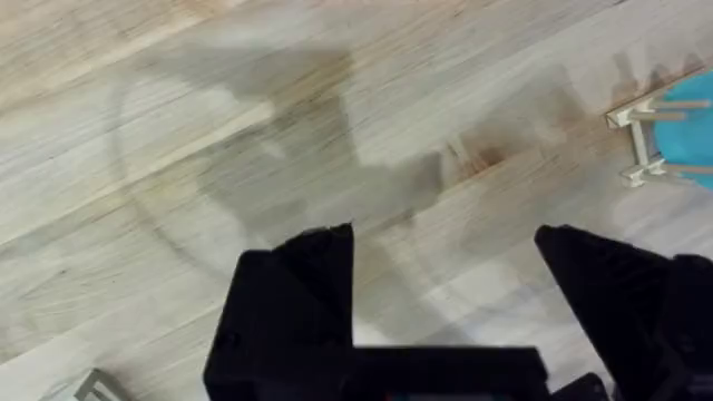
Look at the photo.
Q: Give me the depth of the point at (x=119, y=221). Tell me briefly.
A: From the viewpoint of this photo, the point at (x=119, y=221) is 35.6 cm away.
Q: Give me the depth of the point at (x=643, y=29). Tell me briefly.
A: From the viewpoint of this photo, the point at (x=643, y=29) is 40.9 cm away.
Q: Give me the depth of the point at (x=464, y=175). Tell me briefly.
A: From the viewpoint of this photo, the point at (x=464, y=175) is 40.6 cm away.
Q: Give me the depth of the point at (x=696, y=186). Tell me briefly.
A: From the viewpoint of this photo, the point at (x=696, y=186) is 45.9 cm away.
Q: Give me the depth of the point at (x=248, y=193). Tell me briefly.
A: From the viewpoint of this photo, the point at (x=248, y=193) is 37.2 cm away.
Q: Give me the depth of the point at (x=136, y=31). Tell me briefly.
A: From the viewpoint of this photo, the point at (x=136, y=31) is 33.0 cm away.
